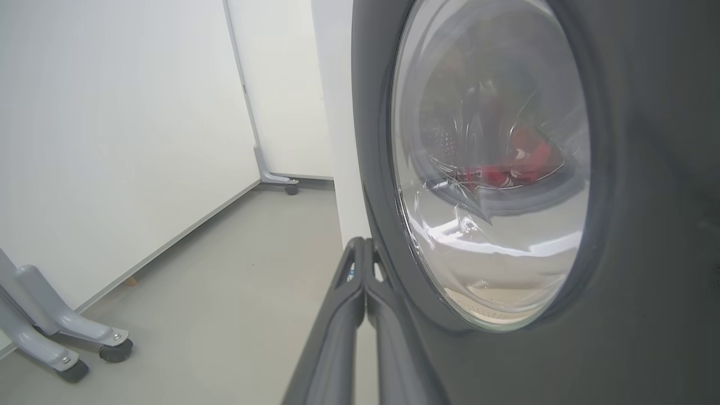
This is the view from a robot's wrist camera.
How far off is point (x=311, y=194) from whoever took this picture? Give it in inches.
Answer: Approx. 46.4 inches
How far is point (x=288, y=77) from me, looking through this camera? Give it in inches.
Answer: Approx. 37.3 inches
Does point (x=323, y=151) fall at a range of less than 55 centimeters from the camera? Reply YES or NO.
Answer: NO
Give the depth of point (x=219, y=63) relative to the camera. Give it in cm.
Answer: Approx. 90.3 centimeters
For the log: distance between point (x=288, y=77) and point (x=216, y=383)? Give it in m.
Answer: Approx. 0.892 meters
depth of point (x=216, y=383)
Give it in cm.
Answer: Approx. 51.4 centimeters
